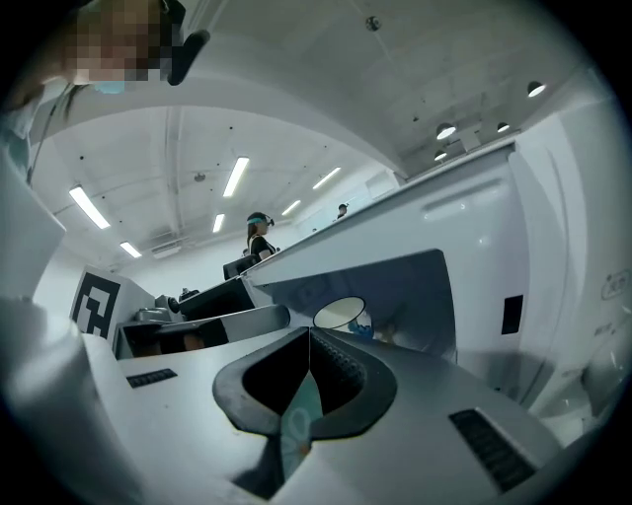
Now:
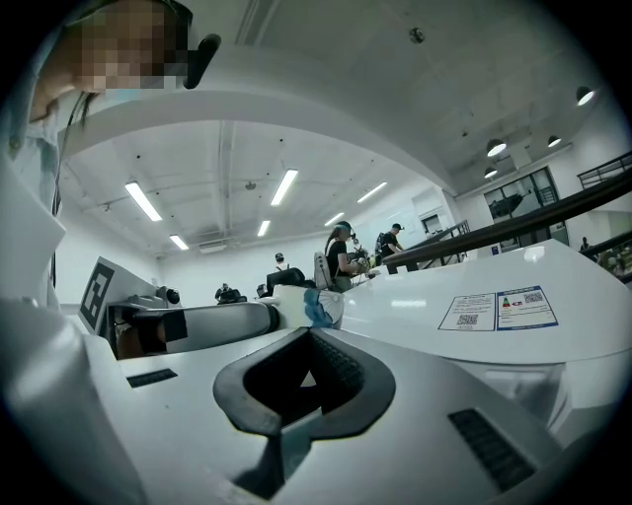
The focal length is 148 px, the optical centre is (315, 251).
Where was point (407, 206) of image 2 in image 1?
[361, 190]
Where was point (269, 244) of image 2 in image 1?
[225, 239]
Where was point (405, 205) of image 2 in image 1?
[359, 189]
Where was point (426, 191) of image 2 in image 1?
[378, 175]
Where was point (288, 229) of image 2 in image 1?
[244, 222]
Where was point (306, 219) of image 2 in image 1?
[262, 209]
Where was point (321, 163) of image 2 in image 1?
[274, 150]
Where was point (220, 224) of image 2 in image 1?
[172, 224]
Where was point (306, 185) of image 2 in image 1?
[259, 174]
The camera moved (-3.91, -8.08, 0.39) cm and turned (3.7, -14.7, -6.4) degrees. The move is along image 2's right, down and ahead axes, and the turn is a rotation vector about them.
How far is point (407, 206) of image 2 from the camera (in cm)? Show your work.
Same point in image 1: (361, 190)
Lens distortion: too large to triangulate
Depth ≈ 416.9 cm
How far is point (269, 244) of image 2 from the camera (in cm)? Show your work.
Same point in image 1: (225, 239)
Lens distortion: too large to triangulate
Depth ≈ 529.5 cm
